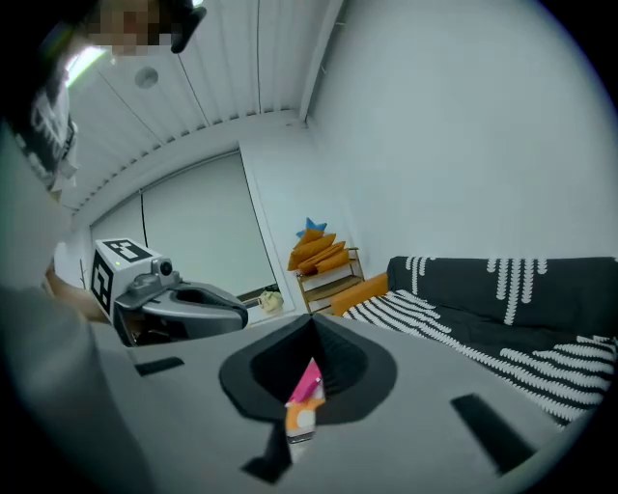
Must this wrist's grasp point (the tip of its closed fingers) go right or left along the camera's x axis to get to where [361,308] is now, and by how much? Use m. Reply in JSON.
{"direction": "right", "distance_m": 0.418}

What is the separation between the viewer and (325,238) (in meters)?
1.526

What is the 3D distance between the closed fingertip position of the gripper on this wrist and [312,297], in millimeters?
1469

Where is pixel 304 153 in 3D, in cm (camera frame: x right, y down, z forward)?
(-7.5, -121.1, 181.4)

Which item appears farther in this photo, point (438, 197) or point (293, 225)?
point (293, 225)

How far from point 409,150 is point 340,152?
923 mm

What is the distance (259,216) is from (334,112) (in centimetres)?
151.5

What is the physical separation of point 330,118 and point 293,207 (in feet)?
3.966

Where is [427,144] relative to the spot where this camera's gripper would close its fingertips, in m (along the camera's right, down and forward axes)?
(0.722, -0.651, 0.535)

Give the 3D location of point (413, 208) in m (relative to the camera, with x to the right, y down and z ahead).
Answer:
(0.754, -0.241, 0.913)

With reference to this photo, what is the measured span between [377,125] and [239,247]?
1.941 m

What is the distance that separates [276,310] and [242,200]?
1.459 meters

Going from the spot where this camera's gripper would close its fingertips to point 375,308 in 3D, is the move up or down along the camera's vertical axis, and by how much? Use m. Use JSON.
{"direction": "down", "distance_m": 0.452}

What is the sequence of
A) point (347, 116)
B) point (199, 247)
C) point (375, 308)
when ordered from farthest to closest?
point (199, 247)
point (347, 116)
point (375, 308)

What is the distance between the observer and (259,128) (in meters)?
1.687

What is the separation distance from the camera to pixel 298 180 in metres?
1.775

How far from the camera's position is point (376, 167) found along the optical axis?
3.686 ft

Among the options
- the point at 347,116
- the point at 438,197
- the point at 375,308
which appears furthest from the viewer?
the point at 347,116

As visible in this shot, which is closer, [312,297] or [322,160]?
[312,297]

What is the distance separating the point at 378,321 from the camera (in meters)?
0.844

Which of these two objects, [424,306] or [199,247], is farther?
[199,247]

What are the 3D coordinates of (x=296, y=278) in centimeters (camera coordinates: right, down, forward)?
(-15.8, 43.6, 170.3)

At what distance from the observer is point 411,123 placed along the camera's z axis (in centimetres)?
66.3

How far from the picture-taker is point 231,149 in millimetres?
1764

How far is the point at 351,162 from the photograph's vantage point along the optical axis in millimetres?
1421

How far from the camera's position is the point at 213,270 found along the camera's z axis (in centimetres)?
165.7

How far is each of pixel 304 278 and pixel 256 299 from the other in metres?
0.840
